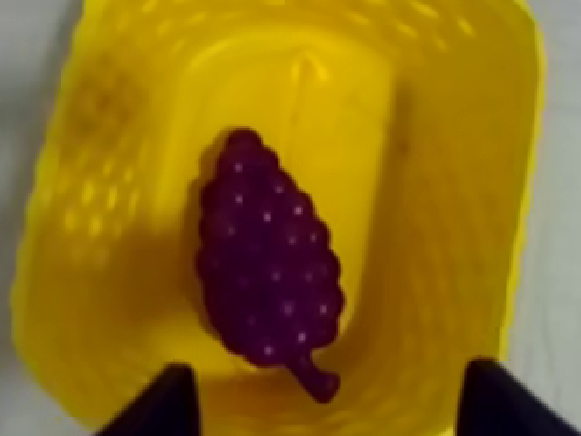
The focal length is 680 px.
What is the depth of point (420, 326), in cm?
32.1
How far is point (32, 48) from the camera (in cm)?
36.3
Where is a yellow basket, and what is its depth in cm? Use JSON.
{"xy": [315, 27], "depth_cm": 36.2}
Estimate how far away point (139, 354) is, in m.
0.324
